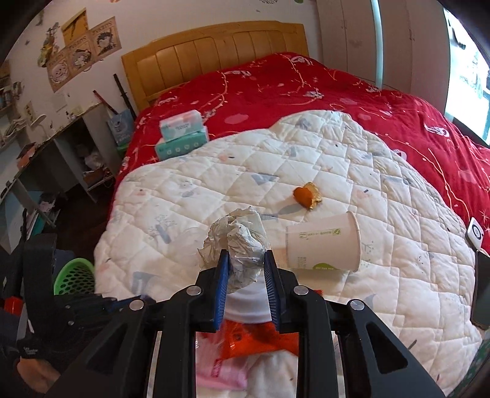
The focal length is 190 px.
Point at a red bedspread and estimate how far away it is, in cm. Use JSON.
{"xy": [306, 91], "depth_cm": 85.1}
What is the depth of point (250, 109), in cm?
66.5
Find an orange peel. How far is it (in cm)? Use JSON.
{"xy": [306, 194], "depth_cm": 28.2}
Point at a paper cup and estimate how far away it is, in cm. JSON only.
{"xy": [324, 245], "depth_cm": 18.6}
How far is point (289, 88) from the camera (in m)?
0.934
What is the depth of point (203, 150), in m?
0.460
